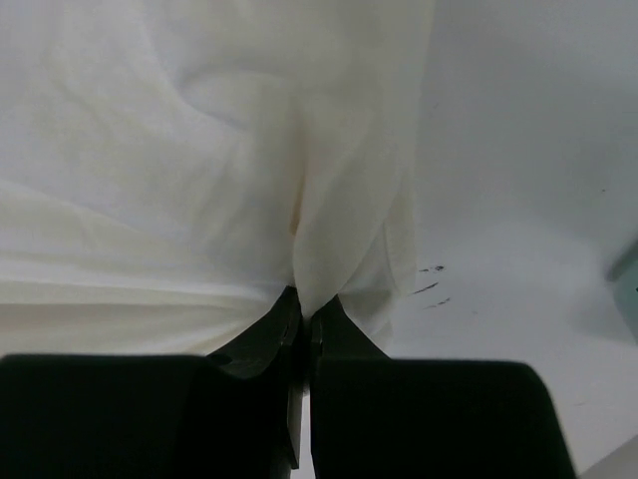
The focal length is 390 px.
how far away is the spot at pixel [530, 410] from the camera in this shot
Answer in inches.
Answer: 1.2 inches
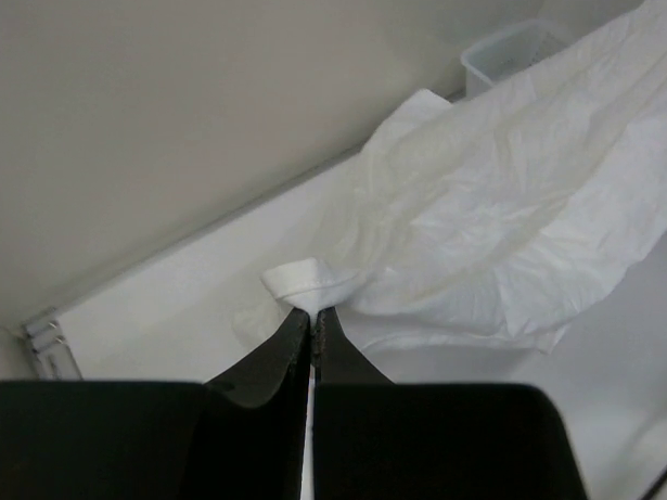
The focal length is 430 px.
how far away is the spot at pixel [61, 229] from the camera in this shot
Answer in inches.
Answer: 22.0 inches
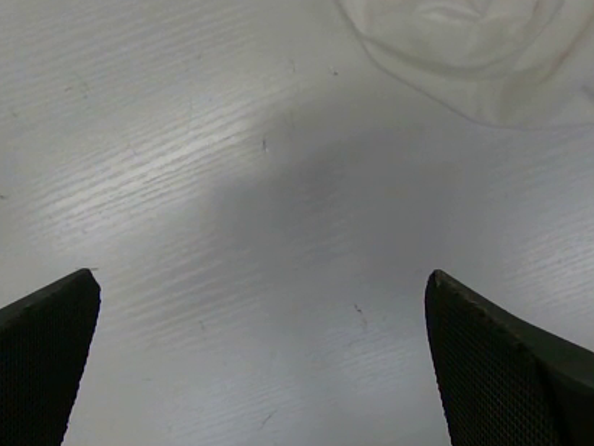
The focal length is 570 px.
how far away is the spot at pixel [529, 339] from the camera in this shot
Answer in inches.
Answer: 3.9 inches
